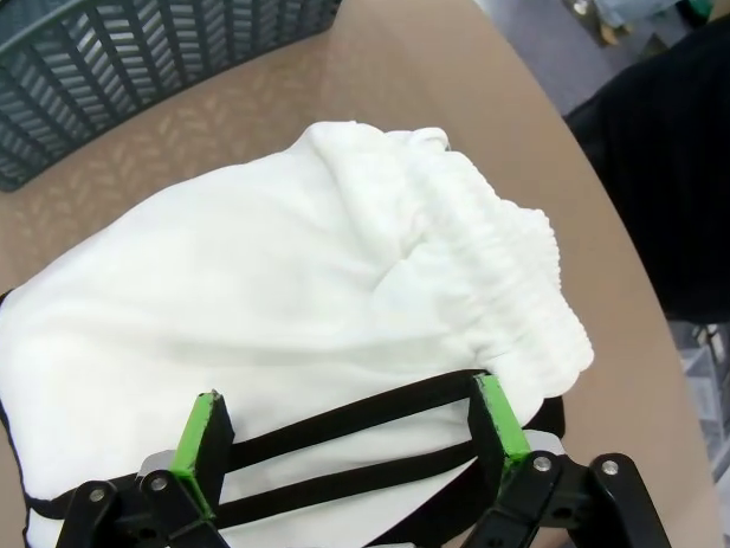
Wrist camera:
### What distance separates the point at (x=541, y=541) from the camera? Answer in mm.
About 270 mm.

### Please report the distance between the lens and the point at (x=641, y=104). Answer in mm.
About 367 mm.

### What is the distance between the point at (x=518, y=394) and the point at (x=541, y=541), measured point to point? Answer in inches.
Approximately 8.8 in.

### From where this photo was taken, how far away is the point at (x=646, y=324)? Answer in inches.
Roughly 12.2 in.

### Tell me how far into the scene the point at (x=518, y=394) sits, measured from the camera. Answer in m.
Depth: 0.143 m.

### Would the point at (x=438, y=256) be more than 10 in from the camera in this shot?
Nope.

